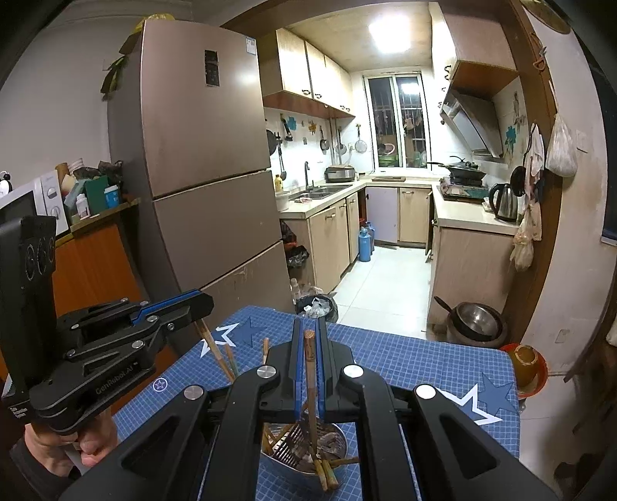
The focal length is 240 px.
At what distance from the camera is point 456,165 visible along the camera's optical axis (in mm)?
1526

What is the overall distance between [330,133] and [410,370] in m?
3.088

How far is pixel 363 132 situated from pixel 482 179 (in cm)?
179.9

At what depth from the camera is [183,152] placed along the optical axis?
638 millimetres

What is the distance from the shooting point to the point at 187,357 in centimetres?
53.3

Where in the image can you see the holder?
[341, 439]

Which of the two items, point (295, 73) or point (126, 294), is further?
point (295, 73)

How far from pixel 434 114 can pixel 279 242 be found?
8.916 feet

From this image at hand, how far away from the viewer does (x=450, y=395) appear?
0.338m

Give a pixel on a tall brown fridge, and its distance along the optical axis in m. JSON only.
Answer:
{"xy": [201, 162], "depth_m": 0.706}

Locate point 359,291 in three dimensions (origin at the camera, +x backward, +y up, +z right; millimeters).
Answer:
(-2045, -254, 450)

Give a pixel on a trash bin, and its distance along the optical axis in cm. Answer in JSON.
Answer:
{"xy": [316, 306], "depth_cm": 151.5}

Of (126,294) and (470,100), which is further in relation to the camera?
(470,100)

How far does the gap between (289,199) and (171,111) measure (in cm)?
142.9

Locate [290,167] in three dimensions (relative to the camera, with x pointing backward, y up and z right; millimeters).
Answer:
(-2203, 930, -173)

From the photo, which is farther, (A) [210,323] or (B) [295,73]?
(B) [295,73]

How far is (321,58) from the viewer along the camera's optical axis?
5.652ft

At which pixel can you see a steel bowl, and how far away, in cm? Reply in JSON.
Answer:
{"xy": [476, 320], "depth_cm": 107.8}

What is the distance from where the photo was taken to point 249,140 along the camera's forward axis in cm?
87.0

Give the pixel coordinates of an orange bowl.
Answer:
(543, 372)

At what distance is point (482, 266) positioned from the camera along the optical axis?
1.077 m

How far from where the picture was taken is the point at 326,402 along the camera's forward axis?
6.6 centimetres
